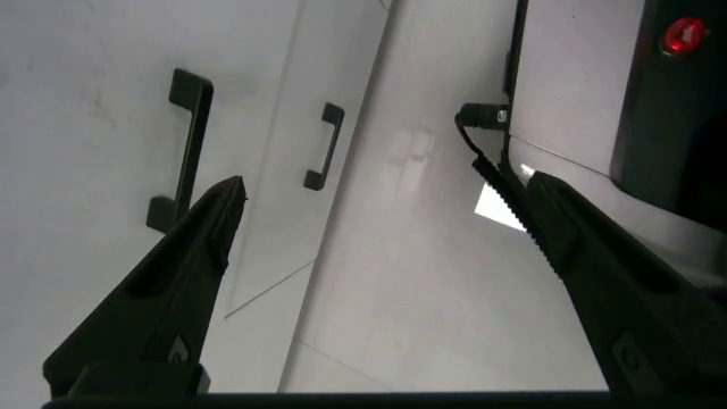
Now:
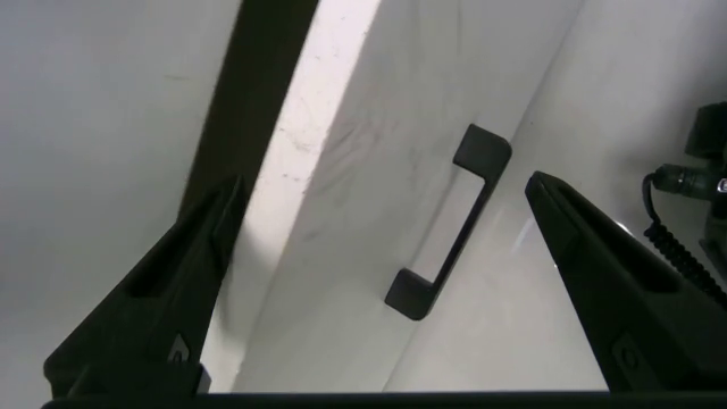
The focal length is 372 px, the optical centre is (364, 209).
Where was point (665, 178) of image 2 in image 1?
[466, 116]
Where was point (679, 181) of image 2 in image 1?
[475, 116]
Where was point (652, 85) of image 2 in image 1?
[473, 37]
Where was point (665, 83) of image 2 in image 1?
[481, 34]
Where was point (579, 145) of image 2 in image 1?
[425, 97]
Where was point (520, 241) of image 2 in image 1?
[390, 190]
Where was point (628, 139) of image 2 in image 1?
[461, 86]
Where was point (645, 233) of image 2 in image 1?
[473, 164]
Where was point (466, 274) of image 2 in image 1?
[350, 227]
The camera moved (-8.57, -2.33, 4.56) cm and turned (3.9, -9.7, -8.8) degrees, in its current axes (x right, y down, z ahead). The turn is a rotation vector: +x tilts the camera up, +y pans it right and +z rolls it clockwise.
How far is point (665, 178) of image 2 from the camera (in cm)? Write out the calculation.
Same point in image 1: (466, 116)
Lens distortion: small
Corrected for the turn = (466, 116) rotated by (-3.9, 9.7, 8.8) degrees = (548, 160)
Shift in x = 548 - 665 = -117 px
Pixels from centre = 548 - 364 = 184 px
Depth = (focal length × move right - pixels from centre × move ahead) / shift = (372 × (-8.57) - 184 × 4.56) / (-117) = (-3188.04 - 839.04) / (-117) = -4027.08 / (-117) = 34.4 cm
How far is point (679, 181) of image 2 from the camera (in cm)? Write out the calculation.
Same point in image 1: (475, 116)
Lens distortion: small
Corrected for the turn = (475, 116) rotated by (-3.9, 9.7, 8.8) degrees = (558, 161)
Shift in x = 558 - 679 = -121 px
Pixels from centre = 558 - 364 = 194 px
Depth = (focal length × move right - pixels from centre × move ahead) / shift = (372 × (-8.57) - 194 × 4.56) / (-121) = (-3188.04 - 884.64) / (-121) = -4072.68 / (-121) = 33.7 cm
